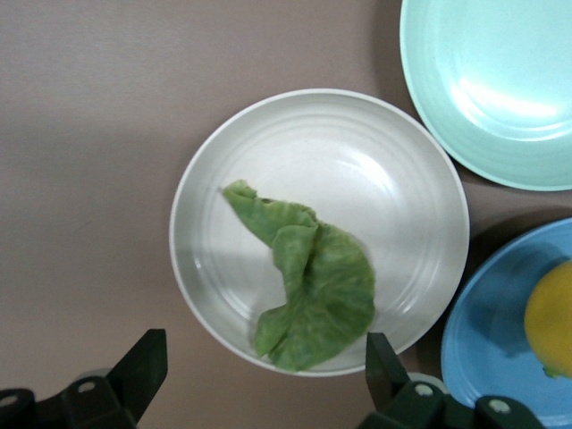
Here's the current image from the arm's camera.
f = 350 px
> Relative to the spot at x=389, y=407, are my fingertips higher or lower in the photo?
Higher
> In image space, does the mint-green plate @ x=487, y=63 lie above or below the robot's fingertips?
Above
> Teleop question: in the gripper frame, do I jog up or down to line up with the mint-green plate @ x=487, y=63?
Up
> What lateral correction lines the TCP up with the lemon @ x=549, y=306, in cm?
Right 18.2cm
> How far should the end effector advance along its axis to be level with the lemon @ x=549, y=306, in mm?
~63mm
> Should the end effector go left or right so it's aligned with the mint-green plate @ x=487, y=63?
Right
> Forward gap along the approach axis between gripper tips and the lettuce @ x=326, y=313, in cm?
~9.3cm
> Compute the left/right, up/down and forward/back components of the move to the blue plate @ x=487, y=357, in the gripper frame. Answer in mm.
Right 164mm, down 54mm, forward 97mm
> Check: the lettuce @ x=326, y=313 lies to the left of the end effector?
No
